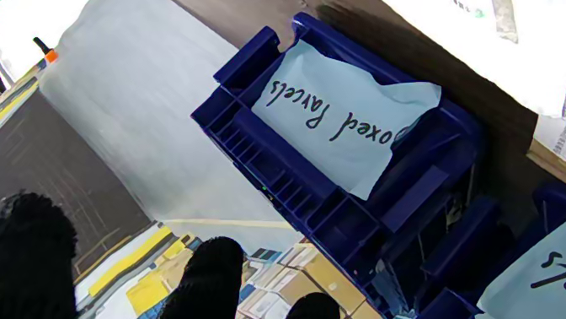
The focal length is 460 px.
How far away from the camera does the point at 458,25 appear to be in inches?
8.17

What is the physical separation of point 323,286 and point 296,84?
0.309m

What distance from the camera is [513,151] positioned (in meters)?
0.316

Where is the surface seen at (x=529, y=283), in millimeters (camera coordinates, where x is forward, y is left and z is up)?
(265, -141, -71)

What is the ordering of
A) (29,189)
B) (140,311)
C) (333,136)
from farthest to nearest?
(29,189) > (140,311) > (333,136)

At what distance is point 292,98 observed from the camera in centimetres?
38.1

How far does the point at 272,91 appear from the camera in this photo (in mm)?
390

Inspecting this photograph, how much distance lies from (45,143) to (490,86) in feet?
2.897

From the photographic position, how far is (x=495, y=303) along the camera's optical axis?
26.3cm

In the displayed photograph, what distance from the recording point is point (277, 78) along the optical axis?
0.393 m

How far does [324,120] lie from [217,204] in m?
0.394

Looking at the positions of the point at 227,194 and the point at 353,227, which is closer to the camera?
the point at 353,227

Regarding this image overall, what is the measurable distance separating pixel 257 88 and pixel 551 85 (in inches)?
9.48

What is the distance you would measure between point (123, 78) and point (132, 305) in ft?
1.545

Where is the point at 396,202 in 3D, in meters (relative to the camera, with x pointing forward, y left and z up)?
(0.312, -0.077, -0.029)

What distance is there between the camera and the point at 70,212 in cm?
81.0

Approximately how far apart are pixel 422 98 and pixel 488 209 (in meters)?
0.088

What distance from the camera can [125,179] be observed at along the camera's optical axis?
809 millimetres

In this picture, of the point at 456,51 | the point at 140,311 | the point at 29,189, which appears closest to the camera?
the point at 456,51

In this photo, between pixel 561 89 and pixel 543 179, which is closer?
pixel 561 89

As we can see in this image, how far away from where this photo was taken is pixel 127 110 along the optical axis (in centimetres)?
88.7

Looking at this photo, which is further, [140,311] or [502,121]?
[140,311]

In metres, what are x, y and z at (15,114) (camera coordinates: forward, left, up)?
(1.006, 0.589, 0.099)
